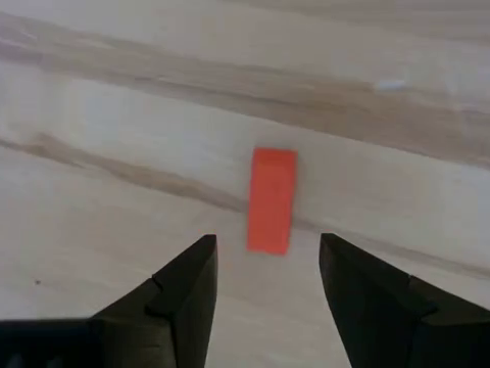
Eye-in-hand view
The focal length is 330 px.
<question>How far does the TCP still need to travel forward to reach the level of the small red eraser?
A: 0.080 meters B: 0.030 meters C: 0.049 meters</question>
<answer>C</answer>
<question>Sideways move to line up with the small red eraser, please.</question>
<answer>0.007 meters to the right</answer>
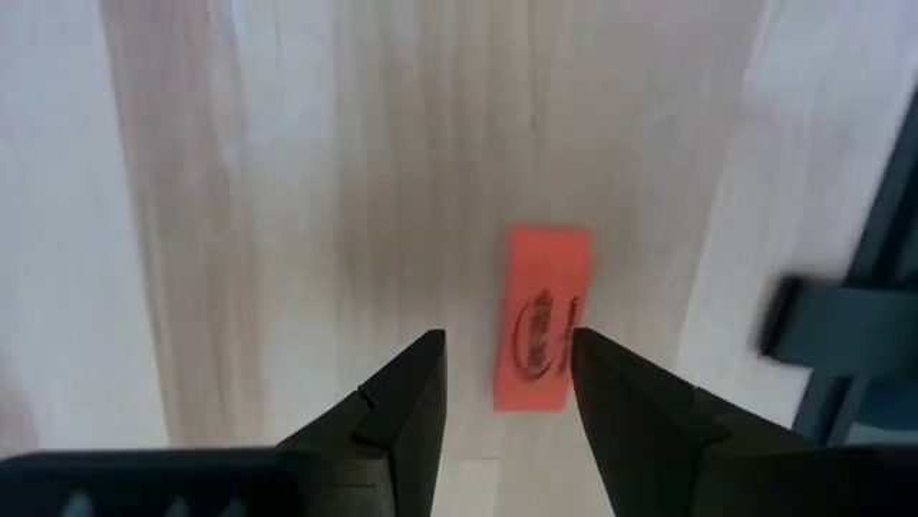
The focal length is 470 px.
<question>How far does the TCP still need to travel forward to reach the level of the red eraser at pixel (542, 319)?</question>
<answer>0.016 meters</answer>
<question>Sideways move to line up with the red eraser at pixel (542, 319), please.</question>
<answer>0.011 meters to the right</answer>
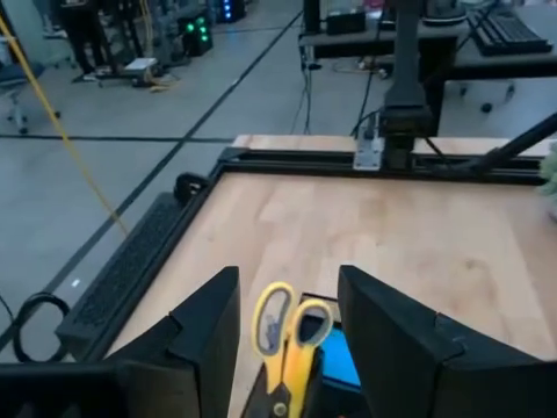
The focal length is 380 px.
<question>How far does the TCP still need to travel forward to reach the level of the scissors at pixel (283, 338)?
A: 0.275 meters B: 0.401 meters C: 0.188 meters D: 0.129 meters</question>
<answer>C</answer>
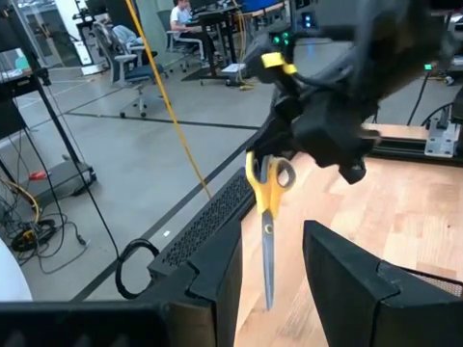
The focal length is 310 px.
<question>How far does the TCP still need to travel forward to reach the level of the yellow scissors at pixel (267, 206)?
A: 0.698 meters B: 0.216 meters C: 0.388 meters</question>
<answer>B</answer>
